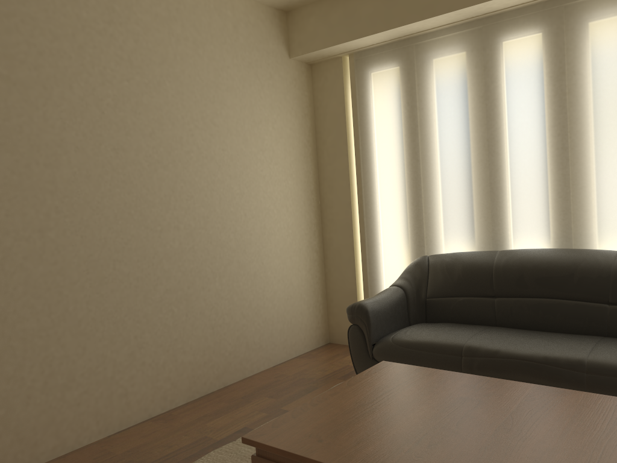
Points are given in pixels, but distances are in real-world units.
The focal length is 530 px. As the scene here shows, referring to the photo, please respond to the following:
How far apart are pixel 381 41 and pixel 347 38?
0.91 feet

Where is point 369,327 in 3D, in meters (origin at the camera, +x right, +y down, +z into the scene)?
(0.40, 0.63, 3.51)

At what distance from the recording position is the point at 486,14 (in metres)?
3.83

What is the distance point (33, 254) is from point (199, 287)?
1193 millimetres

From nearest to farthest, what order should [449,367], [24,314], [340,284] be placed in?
[24,314], [449,367], [340,284]

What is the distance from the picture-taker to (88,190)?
3.20 meters

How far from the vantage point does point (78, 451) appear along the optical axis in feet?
10.1

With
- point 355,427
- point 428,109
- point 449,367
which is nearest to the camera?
point 355,427

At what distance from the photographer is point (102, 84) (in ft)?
10.8

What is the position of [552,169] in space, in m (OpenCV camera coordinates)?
(1.68, -0.43, 3.69)

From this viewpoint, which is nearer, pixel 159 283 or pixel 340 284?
pixel 159 283

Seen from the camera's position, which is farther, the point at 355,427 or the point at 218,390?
the point at 218,390

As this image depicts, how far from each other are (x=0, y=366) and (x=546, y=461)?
2618 millimetres

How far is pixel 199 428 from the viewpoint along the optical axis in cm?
329

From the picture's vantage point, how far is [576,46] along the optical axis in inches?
139

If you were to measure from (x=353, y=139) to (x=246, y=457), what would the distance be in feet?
9.55

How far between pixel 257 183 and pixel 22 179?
1835 mm

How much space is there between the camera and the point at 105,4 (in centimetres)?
331

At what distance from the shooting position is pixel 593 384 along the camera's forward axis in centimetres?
268

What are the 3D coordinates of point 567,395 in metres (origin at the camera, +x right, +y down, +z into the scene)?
(1.07, 0.67, 2.19)

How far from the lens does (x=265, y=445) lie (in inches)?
76.3

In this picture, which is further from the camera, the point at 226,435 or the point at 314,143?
the point at 314,143

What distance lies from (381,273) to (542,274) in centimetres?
149
